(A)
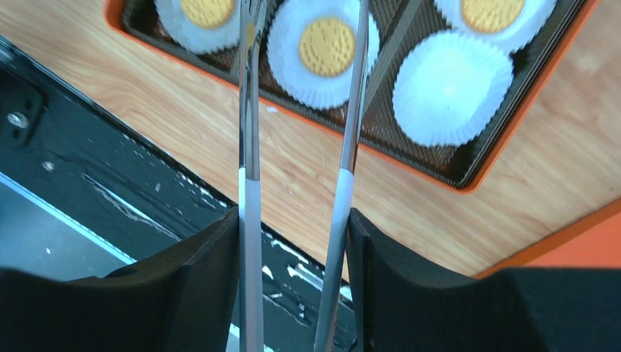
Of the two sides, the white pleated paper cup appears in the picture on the right.
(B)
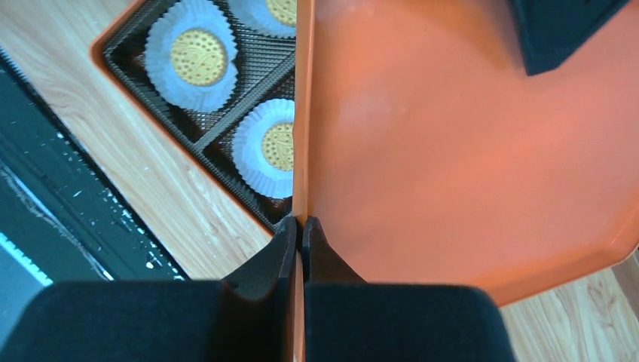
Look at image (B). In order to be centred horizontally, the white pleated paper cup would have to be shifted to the right.
